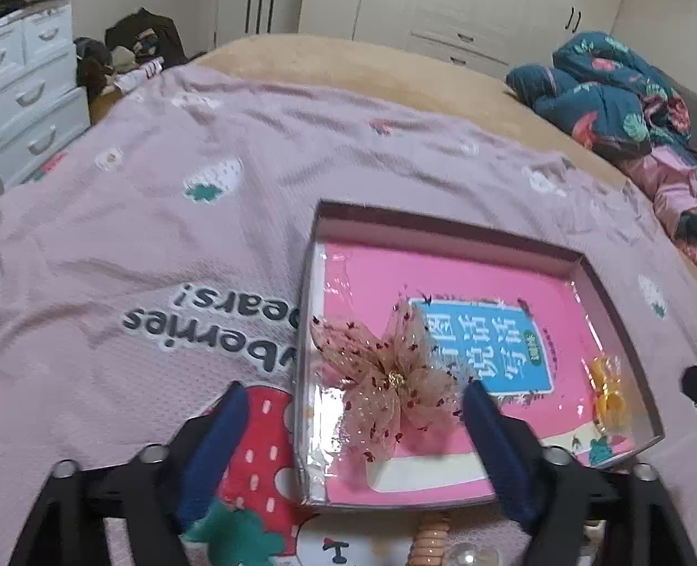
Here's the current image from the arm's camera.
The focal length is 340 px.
Give the depth of the pink strawberry-print bedsheet at <134, 216> relative to the camera.
~26.3 centimeters.

Please estimate how far the shallow pink-lined cardboard box at <570, 336> lies from the surface at <503, 379>.
~10.9 centimeters.

Could you estimate how far the shallow pink-lined cardboard box at <570, 336> is from the camera?
~27.7 centimeters.

How far from the camera would you say the surface at <86, 310> is?
~19.9 centimeters.

